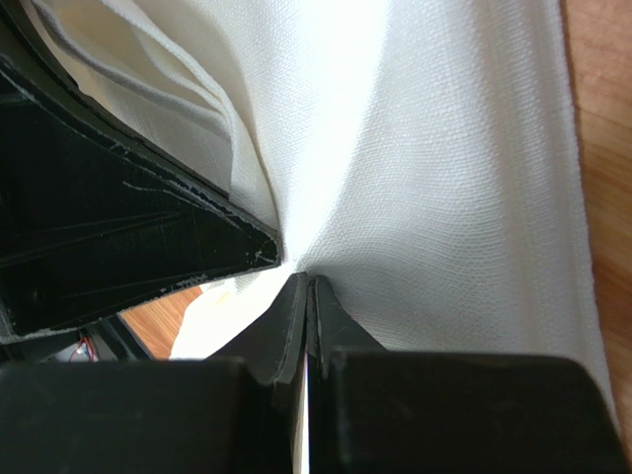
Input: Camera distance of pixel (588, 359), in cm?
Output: 10 cm.
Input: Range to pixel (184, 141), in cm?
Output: 15 cm.
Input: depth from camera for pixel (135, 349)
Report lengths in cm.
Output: 39 cm.
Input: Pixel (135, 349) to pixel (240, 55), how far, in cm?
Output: 33 cm.
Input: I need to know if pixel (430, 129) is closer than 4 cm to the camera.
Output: Nope.
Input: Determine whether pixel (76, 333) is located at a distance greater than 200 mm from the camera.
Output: Yep.
